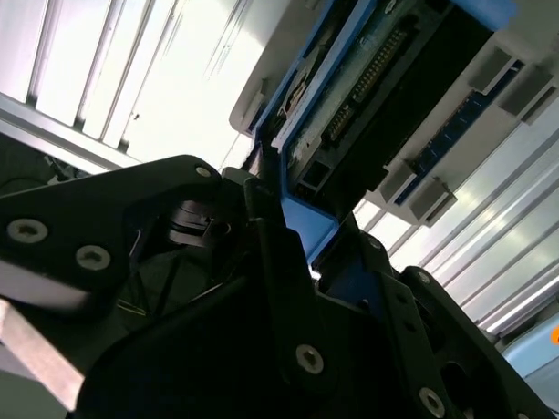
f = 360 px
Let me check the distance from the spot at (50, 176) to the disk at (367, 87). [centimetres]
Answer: 139.0 cm
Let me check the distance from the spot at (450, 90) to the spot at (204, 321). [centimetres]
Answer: 28.6 cm
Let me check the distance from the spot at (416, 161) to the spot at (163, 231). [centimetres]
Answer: 25.9 cm
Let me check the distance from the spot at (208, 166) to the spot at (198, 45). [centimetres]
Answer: 19.9 cm
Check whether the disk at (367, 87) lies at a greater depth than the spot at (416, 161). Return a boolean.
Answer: false
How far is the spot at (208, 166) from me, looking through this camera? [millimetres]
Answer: 112 mm
